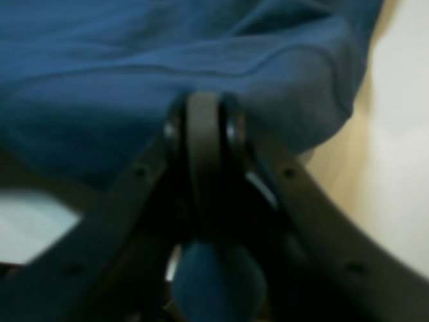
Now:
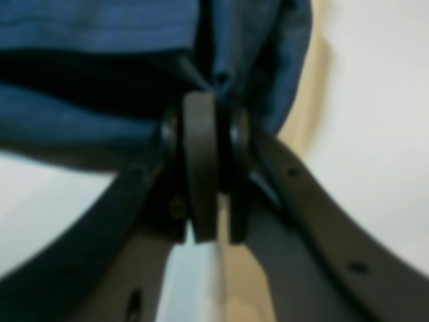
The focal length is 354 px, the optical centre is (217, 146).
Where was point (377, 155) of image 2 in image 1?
[394, 80]
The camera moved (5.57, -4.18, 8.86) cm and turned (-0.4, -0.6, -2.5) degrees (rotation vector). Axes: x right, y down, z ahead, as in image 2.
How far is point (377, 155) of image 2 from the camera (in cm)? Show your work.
Match in image 1: (394, 80)
Lens distortion: small
Without the rotation = (394, 80) rotated by (0.4, 0.6, 2.5) degrees = (402, 85)
Shift in y = 85 - 155 = -70 px
Pixels from centre = 85 - 146 = -61 px
Depth = (focal length * move down - pixels from centre * move ahead) / shift = (354 * (-4.18) - (-61) * 8.86) / (-70) = (-1479.72 - (-540.46)) / (-70) = -939.26 / (-70) = 13.4 cm
